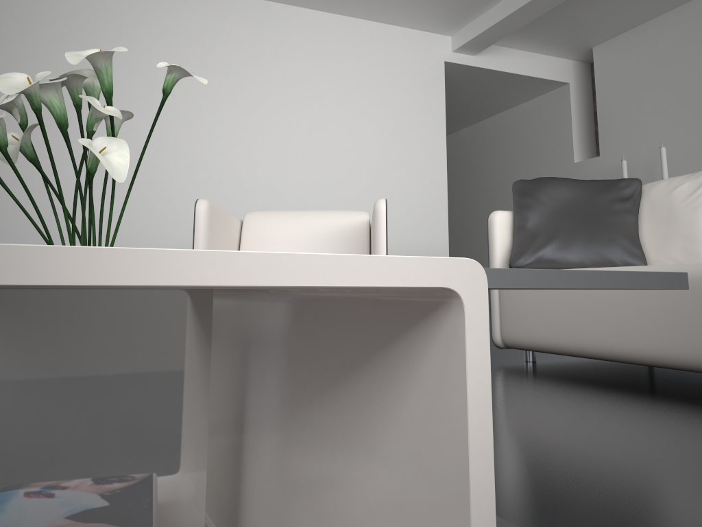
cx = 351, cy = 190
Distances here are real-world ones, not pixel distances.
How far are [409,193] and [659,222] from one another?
252cm

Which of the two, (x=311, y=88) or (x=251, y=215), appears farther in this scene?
(x=311, y=88)

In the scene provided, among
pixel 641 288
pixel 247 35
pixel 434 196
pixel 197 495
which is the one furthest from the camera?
pixel 434 196

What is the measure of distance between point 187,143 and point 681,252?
313 cm

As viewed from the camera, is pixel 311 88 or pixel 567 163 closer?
pixel 311 88

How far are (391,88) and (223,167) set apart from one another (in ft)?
5.10

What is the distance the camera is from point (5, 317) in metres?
0.55

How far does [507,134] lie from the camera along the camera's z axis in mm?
6608

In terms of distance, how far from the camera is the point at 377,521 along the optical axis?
38cm

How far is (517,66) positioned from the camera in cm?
555

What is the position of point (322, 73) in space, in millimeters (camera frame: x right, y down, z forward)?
(-224, -927, 4749)

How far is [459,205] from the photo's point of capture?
738 cm

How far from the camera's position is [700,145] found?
14.7 feet

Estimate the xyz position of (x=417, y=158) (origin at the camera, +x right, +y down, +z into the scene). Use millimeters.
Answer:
(546, -265, 4979)

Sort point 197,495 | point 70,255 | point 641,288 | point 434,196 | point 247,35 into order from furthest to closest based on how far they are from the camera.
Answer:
1. point 434,196
2. point 247,35
3. point 197,495
4. point 641,288
5. point 70,255

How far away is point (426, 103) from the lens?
509 cm

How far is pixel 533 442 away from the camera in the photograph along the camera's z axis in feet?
3.94

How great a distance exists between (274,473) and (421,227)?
4.39 m

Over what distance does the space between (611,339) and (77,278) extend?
7.06 feet

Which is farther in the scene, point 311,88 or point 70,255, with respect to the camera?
point 311,88

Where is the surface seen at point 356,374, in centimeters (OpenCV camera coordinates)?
(0, 13, 42)

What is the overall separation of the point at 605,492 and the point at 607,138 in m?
4.87

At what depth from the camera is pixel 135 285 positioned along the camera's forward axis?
0.25 meters
